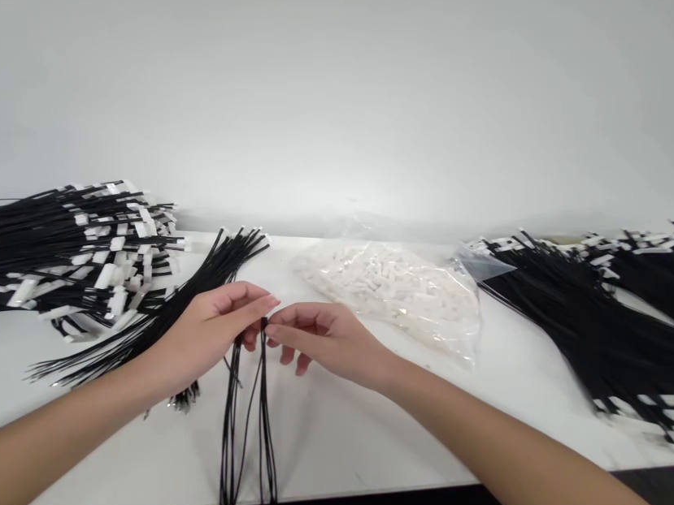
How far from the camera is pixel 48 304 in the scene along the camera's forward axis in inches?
8.93

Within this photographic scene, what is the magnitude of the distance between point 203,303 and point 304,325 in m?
0.11

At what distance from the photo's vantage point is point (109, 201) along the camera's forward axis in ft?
0.91

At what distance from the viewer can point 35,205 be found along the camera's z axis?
9.96 inches

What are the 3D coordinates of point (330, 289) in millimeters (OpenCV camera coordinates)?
(-11, 69, 379)

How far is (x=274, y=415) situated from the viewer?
0.788 ft

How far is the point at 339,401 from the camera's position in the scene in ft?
0.88

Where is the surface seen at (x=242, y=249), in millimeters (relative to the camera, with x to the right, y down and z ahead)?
(-157, -7, 405)

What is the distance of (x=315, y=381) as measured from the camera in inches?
10.97

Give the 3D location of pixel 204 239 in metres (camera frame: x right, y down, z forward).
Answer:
(-0.242, -0.031, 0.433)

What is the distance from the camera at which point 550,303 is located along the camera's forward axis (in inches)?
17.16

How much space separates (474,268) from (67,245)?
54.1 centimetres

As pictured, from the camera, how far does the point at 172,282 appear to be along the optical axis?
1.062 ft

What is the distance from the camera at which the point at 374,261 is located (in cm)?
45.9

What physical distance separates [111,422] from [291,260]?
0.30 meters

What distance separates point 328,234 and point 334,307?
0.857ft
